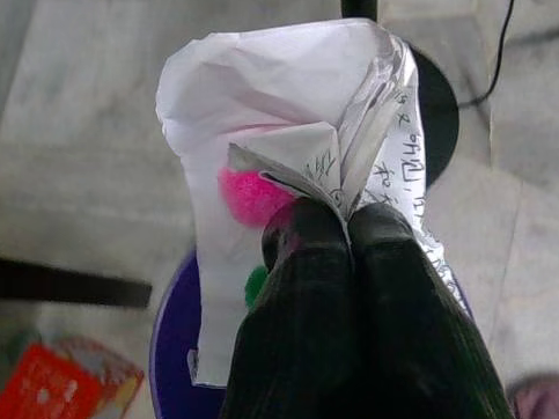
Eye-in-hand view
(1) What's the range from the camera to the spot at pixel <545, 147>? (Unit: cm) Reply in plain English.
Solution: Close to 65.8 centimetres.
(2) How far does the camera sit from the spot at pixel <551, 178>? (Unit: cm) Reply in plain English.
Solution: 65.0 centimetres.
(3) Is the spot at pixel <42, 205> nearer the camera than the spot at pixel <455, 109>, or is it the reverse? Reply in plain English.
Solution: It's the spot at pixel <455, 109>.
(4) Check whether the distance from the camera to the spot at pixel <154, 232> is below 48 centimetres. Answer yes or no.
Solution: No
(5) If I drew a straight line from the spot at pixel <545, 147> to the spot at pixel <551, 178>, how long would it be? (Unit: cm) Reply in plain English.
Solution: ~4.7 centimetres
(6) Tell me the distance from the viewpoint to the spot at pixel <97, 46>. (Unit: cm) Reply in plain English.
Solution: It's about 82.3 centimetres away.
